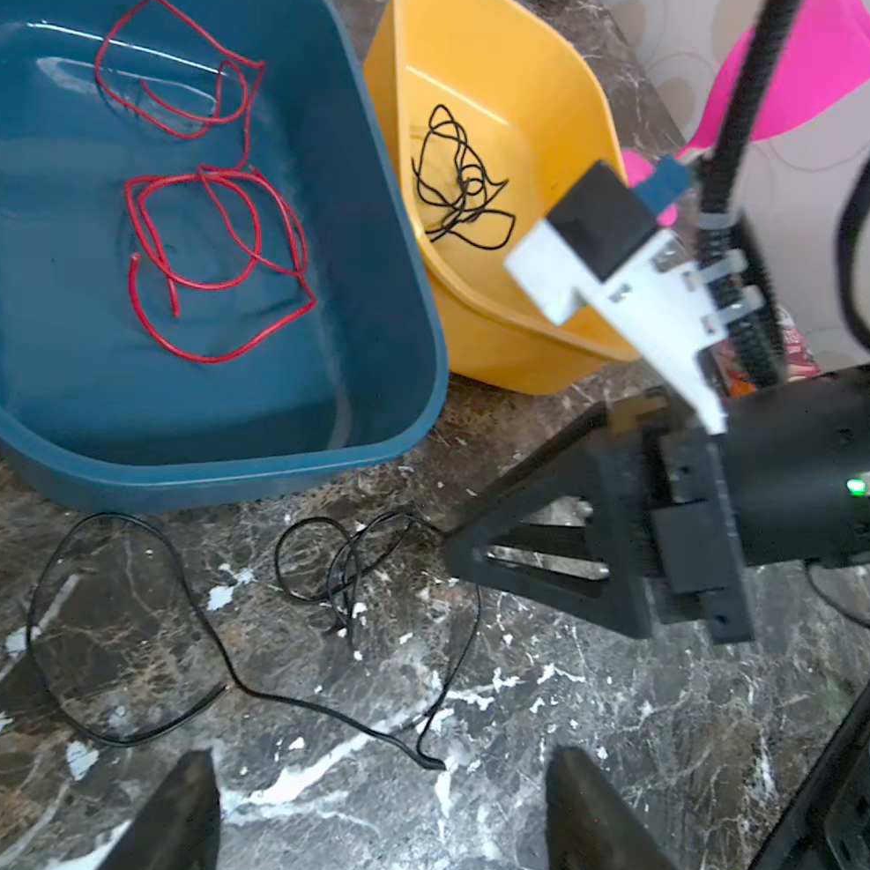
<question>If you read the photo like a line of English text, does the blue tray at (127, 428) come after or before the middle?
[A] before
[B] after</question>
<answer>[A]</answer>
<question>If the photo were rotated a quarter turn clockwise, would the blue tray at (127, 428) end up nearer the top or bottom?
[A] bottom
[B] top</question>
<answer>[B]</answer>
